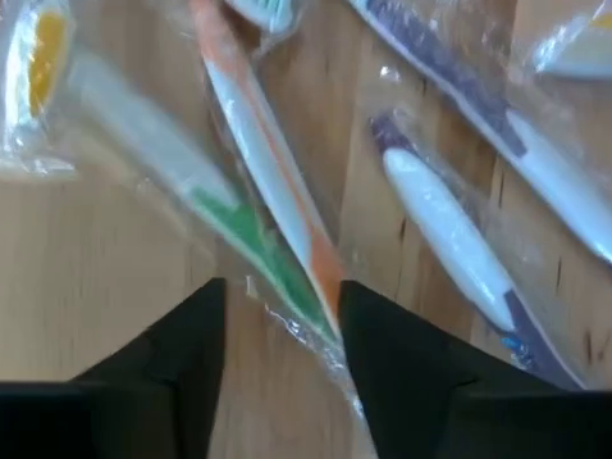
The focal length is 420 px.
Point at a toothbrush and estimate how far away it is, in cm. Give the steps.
Location: (558, 181)
Edge pixels: (498, 151), (528, 121)
Size in the image = √((528 − 498)² + (151 − 121)²) = 42 px
Real size ≈ 1.3 cm
Distance from the camera = focal length × real size ÷ size in the image = 420 × 1.3 ÷ 42 = 13.0 cm
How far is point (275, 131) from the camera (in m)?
0.11
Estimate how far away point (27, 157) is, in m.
0.12
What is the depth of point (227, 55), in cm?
11.0
